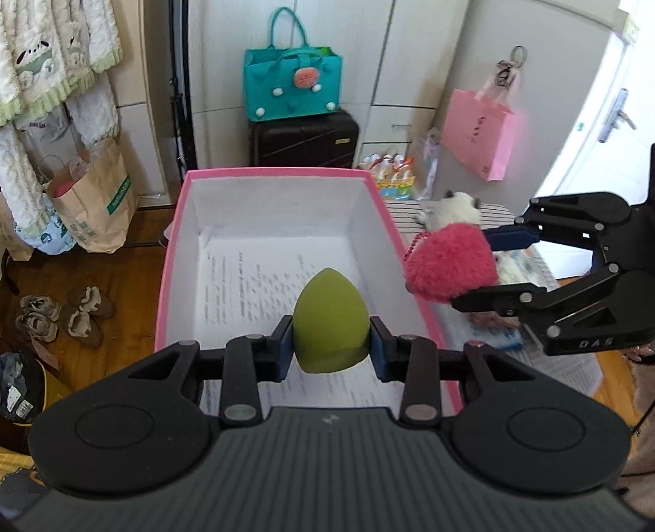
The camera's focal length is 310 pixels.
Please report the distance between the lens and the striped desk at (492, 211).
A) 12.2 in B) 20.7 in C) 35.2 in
B) 20.7 in
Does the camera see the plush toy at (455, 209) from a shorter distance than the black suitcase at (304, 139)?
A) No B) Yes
B) Yes
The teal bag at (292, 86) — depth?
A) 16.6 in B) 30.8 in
B) 30.8 in
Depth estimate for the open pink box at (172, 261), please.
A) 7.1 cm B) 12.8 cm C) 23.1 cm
C) 23.1 cm
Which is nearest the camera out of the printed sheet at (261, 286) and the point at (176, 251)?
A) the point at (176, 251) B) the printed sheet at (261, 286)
A) the point at (176, 251)
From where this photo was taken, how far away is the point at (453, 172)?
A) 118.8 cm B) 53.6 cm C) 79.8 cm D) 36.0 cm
A) 118.8 cm
